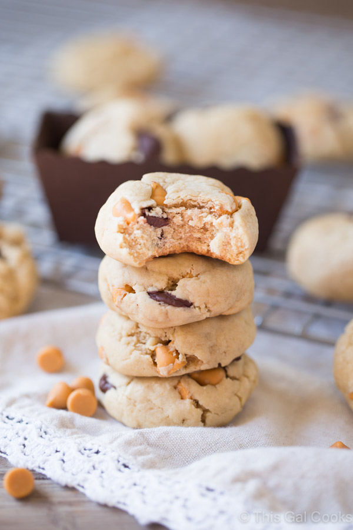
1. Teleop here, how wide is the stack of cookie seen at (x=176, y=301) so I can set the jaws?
5.3 centimetres
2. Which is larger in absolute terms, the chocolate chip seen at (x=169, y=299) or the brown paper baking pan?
The brown paper baking pan
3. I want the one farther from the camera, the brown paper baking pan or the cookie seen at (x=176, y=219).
The brown paper baking pan
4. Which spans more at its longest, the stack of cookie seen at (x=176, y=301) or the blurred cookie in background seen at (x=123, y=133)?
The stack of cookie
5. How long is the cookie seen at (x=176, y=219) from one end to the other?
5.5 centimetres
